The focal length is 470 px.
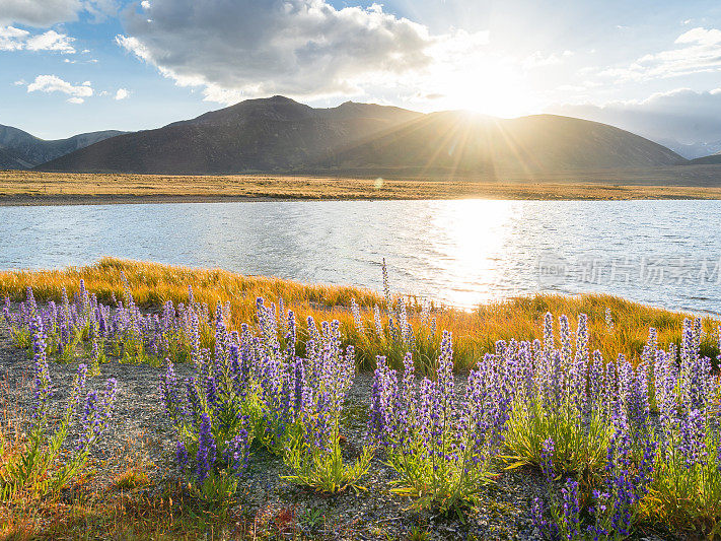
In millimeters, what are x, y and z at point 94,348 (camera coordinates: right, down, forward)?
(-3467, 1019, 6082)

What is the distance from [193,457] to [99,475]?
0.84m

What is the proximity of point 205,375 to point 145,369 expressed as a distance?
2.82 m

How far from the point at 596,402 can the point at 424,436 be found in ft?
5.87

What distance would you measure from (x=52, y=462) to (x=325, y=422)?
260cm

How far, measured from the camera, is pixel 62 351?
776 centimetres

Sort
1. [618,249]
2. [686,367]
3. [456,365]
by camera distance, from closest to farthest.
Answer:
[686,367], [456,365], [618,249]

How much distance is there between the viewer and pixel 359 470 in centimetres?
406

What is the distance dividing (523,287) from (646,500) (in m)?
16.2

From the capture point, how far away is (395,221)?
1846 inches

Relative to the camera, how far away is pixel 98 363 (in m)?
7.59

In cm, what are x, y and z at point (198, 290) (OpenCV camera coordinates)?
(-494, 62, 1421)

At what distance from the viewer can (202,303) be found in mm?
12243

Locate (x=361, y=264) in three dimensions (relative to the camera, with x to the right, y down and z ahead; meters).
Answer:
(0.05, -0.31, 24.24)

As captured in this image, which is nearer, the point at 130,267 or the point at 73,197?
the point at 130,267

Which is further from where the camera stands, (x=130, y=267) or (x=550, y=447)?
(x=130, y=267)

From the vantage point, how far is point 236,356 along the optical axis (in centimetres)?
449

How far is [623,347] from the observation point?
8.04 metres

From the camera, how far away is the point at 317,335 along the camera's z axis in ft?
15.5

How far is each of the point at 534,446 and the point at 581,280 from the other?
1836cm

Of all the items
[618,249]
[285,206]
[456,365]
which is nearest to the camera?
[456,365]

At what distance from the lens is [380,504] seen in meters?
3.90
